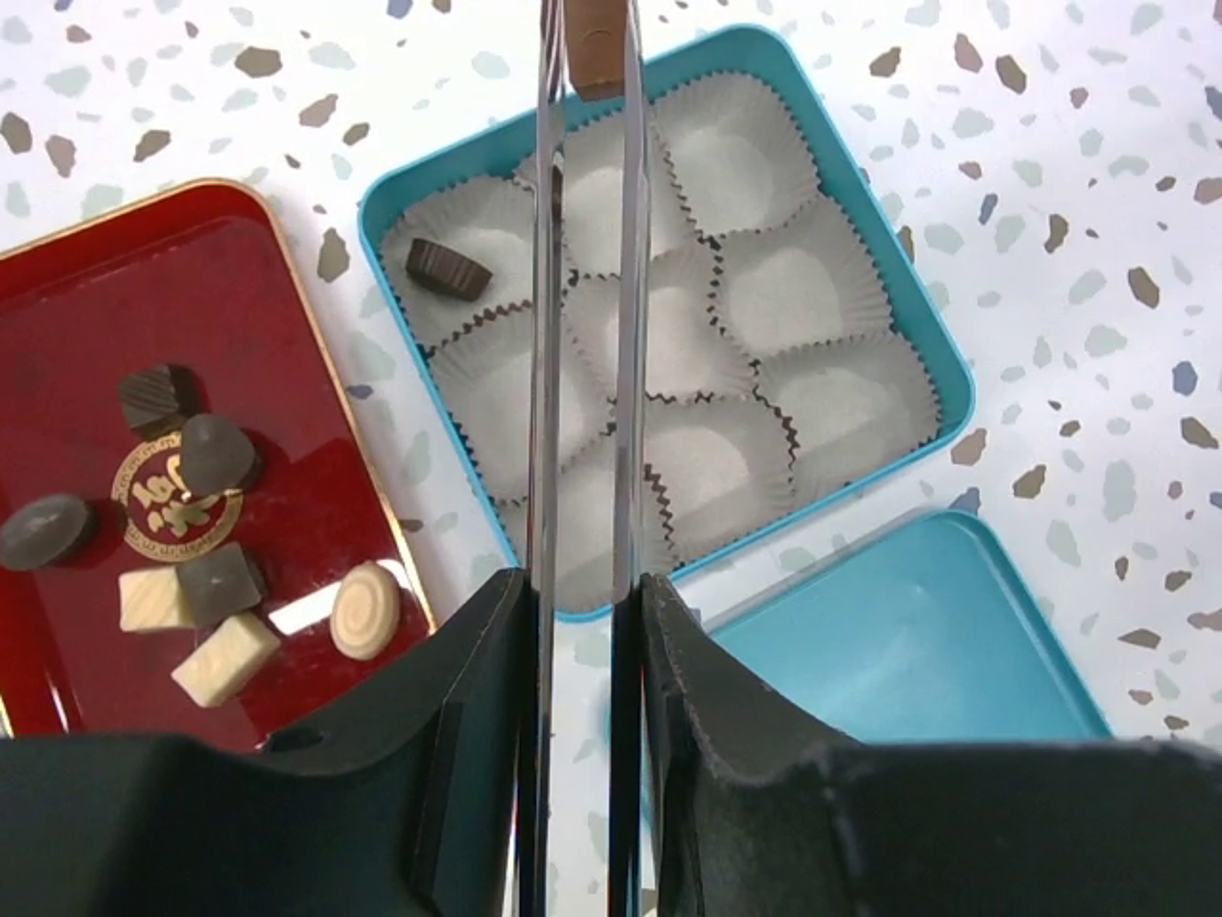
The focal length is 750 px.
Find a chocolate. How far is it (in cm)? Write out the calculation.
Location: (52, 526)
Edge pixels: (33, 501), (55, 560)
Apparent size = √((55 − 33)² + (560 − 501)²) = 63 px
Real size ≈ 2.5 cm
Depth = focal length × real size ÷ apparent size = 750 × 2.5 ÷ 63 = 29.8 cm
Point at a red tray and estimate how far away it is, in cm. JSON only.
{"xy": [180, 277], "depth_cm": 32.7}
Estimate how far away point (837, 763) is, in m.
0.03
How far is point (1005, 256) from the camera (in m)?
0.34
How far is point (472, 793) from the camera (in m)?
0.09
